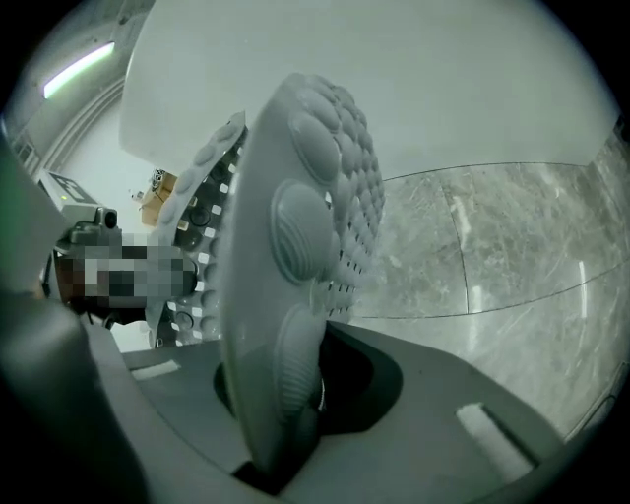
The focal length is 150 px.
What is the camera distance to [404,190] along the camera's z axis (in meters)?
0.323

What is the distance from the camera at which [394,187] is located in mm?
338

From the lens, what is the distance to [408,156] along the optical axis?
0.279 meters

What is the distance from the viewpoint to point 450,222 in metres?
0.251

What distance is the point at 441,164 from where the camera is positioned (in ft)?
0.856

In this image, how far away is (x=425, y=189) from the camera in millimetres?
292

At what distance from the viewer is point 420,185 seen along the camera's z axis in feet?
0.981
